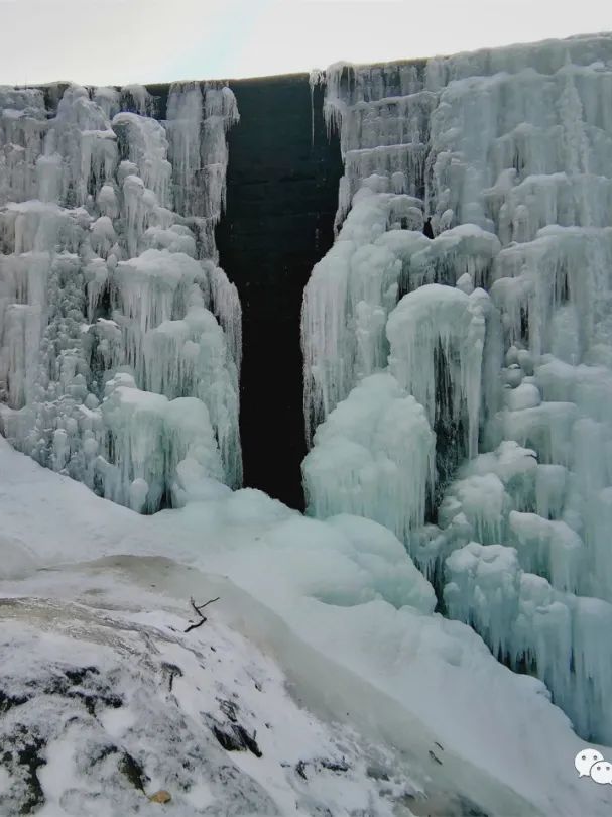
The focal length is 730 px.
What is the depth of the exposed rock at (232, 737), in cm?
344.5
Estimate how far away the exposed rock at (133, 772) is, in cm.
286.1
